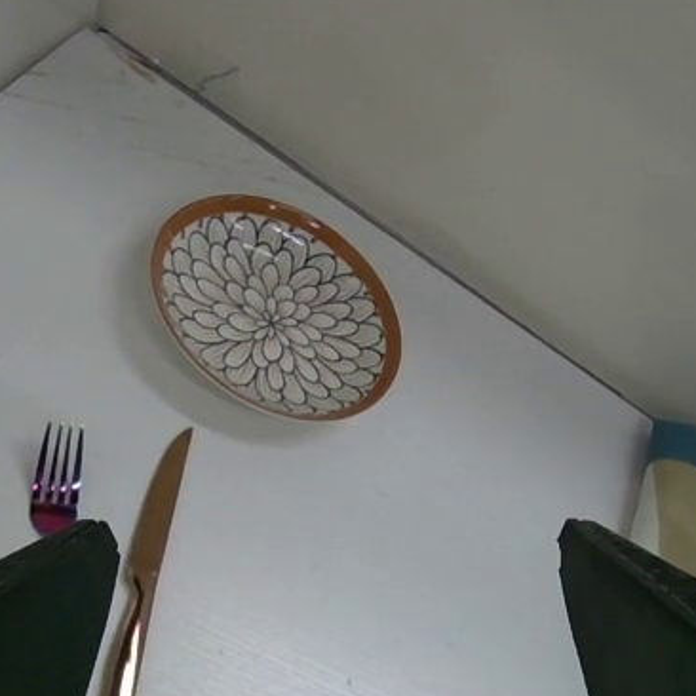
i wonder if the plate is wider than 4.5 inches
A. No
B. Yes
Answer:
B
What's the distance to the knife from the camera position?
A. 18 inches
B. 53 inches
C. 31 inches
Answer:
A
